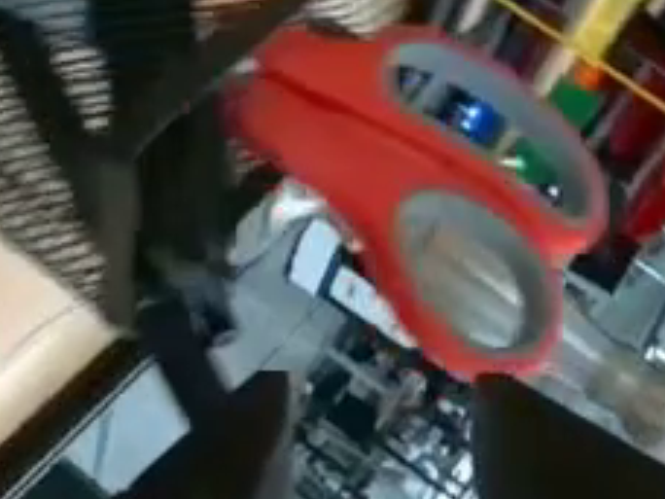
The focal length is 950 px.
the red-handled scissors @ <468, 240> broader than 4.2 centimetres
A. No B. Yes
B. Yes
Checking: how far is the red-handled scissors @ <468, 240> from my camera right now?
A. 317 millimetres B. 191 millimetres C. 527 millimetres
B. 191 millimetres
